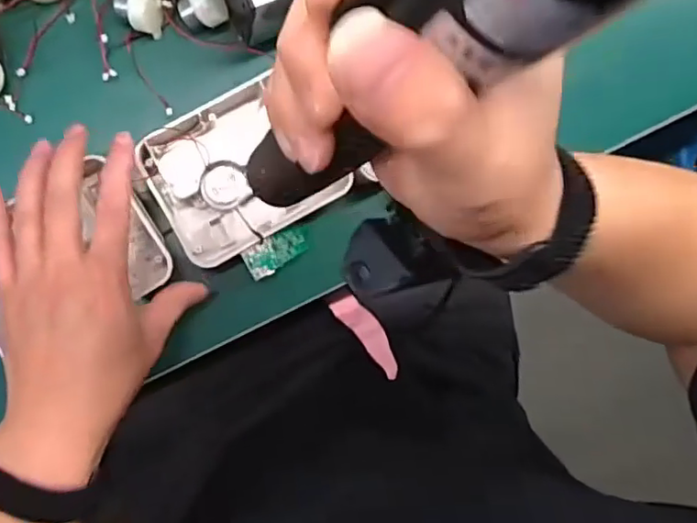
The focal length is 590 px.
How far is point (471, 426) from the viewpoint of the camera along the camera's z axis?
46.1cm

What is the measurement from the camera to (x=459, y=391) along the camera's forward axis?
0.503 m

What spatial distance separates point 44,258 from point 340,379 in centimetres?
24.8

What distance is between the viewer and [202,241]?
416 millimetres

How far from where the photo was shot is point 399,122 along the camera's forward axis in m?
0.134

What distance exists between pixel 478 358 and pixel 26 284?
0.409 metres

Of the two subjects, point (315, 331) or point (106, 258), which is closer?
point (106, 258)

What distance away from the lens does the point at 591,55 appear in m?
0.618

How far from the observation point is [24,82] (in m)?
0.394

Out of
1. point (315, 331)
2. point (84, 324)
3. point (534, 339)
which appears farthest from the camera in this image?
point (534, 339)

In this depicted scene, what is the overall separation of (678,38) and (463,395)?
14.56 inches

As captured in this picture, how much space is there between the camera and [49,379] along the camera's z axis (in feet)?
0.967

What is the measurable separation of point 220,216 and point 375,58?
30.9 cm

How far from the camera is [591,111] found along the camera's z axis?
2.068 ft

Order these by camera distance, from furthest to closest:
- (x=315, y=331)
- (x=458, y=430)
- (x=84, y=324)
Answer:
(x=315, y=331), (x=458, y=430), (x=84, y=324)

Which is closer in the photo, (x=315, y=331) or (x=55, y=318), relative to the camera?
(x=55, y=318)

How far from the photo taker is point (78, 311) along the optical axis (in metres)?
0.299

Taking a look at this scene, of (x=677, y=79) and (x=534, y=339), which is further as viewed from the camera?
(x=534, y=339)

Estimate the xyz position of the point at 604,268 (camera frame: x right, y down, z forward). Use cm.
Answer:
(11.9, 0.3, 29.5)

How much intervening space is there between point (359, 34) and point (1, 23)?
0.377 m

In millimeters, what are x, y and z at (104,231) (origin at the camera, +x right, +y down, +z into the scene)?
(-136, -16, 313)

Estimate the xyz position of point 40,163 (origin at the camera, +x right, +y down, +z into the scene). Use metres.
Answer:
(-0.179, -0.057, 0.323)

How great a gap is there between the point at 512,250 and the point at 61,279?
22.9 cm
